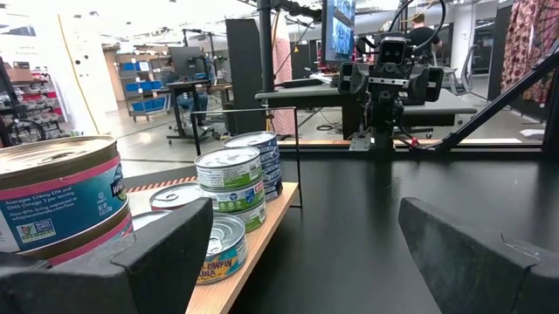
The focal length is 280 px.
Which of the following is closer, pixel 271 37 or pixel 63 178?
pixel 63 178

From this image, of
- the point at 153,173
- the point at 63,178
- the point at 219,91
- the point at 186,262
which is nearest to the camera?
the point at 186,262

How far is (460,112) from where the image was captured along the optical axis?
938 millimetres

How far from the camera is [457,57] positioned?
5.198 metres

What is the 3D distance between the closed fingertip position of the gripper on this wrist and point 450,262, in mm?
49

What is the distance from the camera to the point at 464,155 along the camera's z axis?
67.5 centimetres

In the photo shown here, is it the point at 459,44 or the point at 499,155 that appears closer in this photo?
the point at 499,155

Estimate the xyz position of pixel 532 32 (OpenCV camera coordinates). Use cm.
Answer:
(402.7, -204.4, 451.2)

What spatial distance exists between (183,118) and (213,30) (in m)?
1.761

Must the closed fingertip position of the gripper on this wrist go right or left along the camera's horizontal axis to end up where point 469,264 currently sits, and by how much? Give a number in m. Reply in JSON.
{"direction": "right", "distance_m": 0.039}

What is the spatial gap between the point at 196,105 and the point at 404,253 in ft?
15.079

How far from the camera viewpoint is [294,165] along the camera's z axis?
0.726 meters

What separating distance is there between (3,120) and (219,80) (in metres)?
3.000

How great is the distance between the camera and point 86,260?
60mm

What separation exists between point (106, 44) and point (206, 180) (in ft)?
19.811

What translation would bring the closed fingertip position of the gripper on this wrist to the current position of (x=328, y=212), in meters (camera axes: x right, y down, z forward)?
(0.071, 0.072, 0.381)

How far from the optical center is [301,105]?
1.110 meters

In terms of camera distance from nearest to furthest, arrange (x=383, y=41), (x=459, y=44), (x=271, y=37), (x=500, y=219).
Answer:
(x=500, y=219)
(x=383, y=41)
(x=271, y=37)
(x=459, y=44)

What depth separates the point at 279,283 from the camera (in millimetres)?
338

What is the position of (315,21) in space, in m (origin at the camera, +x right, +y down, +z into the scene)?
(0.157, -0.645, 1.314)

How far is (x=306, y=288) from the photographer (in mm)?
327

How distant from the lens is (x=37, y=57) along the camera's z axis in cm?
473.5

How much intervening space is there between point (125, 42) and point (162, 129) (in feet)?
5.560

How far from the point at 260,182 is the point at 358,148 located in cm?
43.8

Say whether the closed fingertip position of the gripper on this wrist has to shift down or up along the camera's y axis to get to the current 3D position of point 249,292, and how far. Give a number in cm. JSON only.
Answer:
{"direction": "down", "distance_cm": 13.6}

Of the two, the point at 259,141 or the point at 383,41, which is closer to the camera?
the point at 259,141

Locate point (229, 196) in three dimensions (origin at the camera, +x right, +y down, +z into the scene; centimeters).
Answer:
(-6.4, 4.5, 34.6)
